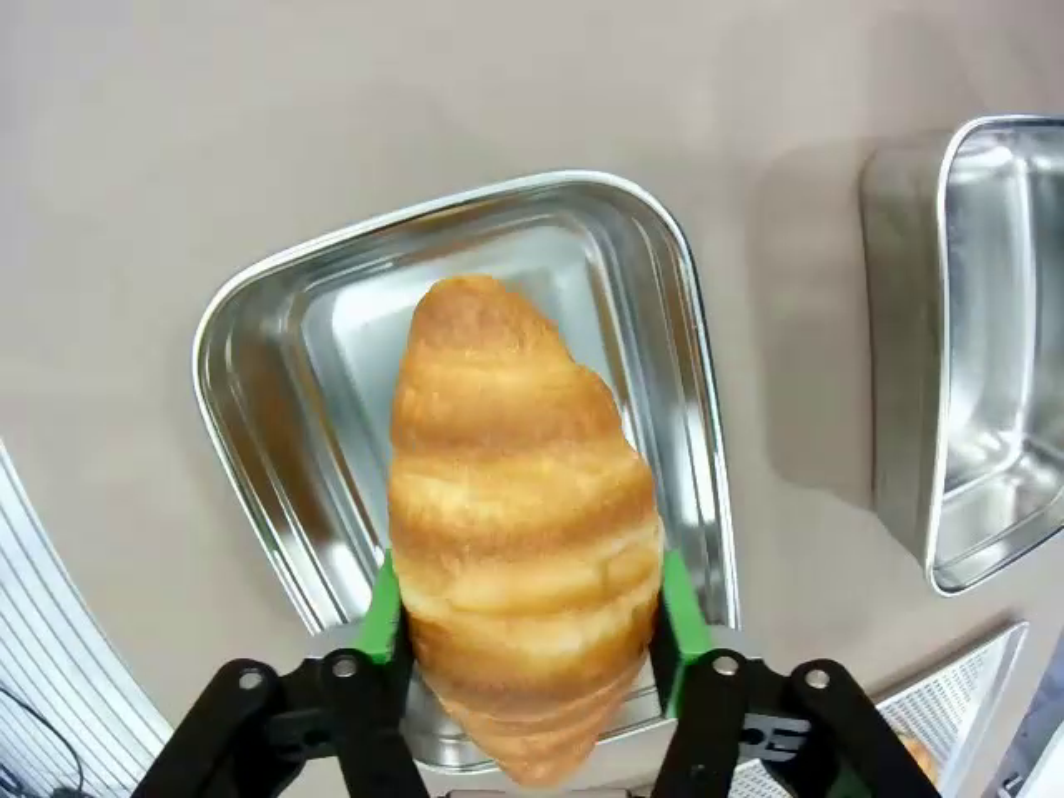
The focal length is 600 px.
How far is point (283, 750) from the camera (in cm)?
9.1
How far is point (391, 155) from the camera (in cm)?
17.4
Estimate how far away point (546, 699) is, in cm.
11.2
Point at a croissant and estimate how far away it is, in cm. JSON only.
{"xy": [517, 514], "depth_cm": 11.0}
